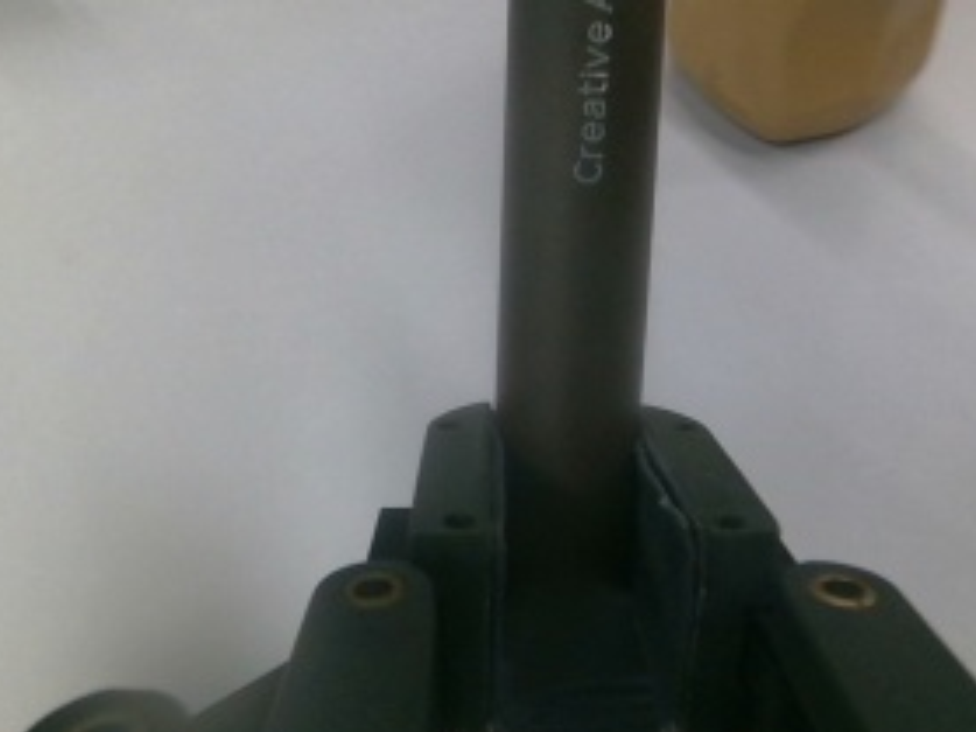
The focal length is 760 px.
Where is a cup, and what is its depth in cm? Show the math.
Pixel: (806, 57)
Edge pixels: (680, 71), (918, 71)
Size in pixels = 918 - 680 = 238 px
Actual size ≈ 7.2 cm
Distance from the camera = focal length · actual size / size in pixels = 760 · 7.2 / 238 = 23.0 cm
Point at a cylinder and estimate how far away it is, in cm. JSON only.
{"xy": [575, 229], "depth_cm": 7.2}
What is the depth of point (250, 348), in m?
0.236
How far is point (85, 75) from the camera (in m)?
0.308
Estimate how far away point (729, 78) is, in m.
0.236
